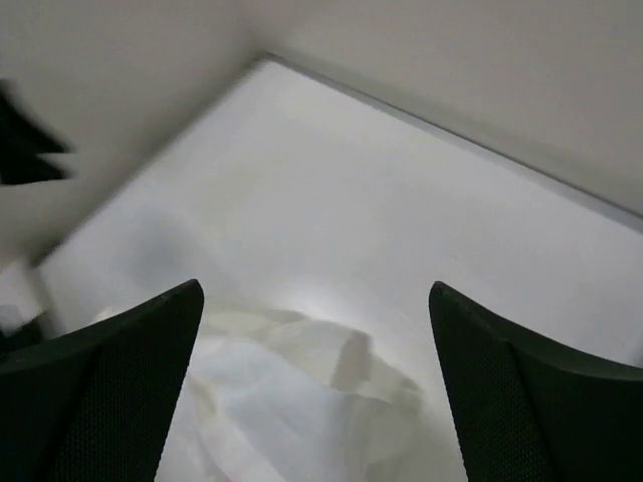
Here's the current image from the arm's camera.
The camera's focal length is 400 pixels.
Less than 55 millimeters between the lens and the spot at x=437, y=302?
No

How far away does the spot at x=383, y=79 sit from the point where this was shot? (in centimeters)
72.6 centimeters

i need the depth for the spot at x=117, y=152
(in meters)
0.883 meters

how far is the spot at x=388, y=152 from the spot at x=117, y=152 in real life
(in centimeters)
61.3 centimeters

